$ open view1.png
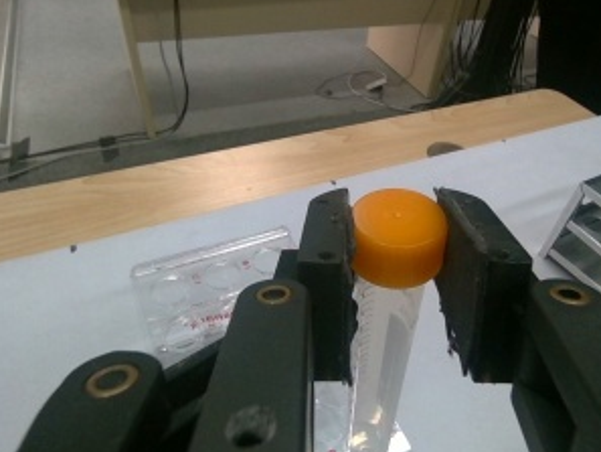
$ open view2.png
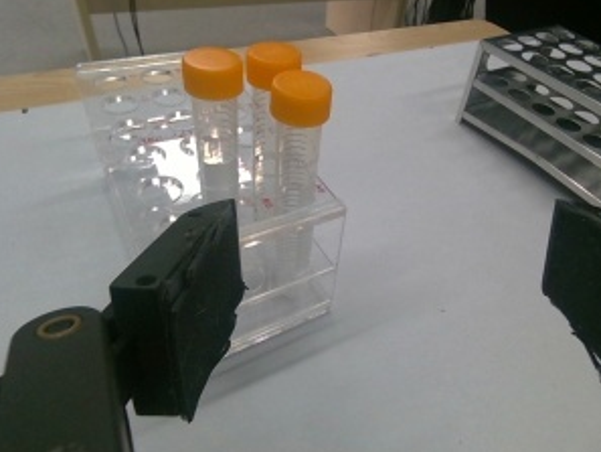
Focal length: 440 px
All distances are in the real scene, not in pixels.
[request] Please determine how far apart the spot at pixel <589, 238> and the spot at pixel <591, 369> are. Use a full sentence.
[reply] The spot at pixel <591, 369> lies at a distance from the spot at pixel <589, 238> of about 0.17 metres.
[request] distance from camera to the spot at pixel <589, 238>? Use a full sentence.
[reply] From the lens, the spot at pixel <589, 238> is about 0.08 metres away.
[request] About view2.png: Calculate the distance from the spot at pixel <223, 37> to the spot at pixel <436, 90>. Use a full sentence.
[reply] As the crow flies, the spot at pixel <223, 37> to the spot at pixel <436, 90> is 1.89 metres.
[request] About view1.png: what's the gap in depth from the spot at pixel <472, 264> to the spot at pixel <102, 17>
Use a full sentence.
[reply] Measured from the camera, the spot at pixel <102, 17> sits behind the spot at pixel <472, 264> by 2.28 metres.
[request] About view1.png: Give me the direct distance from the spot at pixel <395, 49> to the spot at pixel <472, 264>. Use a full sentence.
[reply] Going straight from the spot at pixel <395, 49> to the spot at pixel <472, 264> covers 2.04 metres.
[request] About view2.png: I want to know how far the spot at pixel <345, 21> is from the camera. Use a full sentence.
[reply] The estimated depth of the spot at pixel <345, 21> from the camera is 2.01 metres.
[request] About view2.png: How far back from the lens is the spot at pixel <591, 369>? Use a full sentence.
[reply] From the lens, the spot at pixel <591, 369> is about 0.21 metres away.
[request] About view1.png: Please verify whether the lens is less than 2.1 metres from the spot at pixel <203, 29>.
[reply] yes
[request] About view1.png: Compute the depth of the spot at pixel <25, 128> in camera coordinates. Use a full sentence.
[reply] The spot at pixel <25, 128> lies at roughly 1.62 metres from the camera.
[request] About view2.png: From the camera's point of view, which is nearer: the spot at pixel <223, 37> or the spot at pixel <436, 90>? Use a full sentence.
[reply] Of the spot at pixel <223, 37> and the spot at pixel <436, 90>, the shallower in depth is the spot at pixel <436, 90>.
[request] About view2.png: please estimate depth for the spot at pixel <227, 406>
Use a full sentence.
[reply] Relative to the camera, the spot at pixel <227, 406> sits at a depth of 0.19 metres.
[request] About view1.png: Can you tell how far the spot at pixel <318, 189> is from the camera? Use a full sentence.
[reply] The z-distance from the camera to the spot at pixel <318, 189> is 0.37 metres.
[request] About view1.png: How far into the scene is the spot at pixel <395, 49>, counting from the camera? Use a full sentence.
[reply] Along the camera's viewing axis, the spot at pixel <395, 49> is 1.92 metres out.
